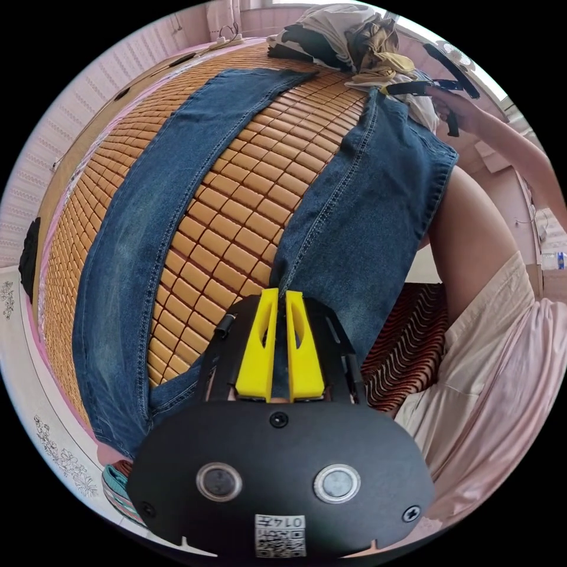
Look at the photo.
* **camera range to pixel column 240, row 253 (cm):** 25
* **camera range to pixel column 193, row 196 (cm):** 24
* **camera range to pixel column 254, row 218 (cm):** 25
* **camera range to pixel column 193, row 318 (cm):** 24
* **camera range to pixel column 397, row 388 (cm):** 28
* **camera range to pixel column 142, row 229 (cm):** 23
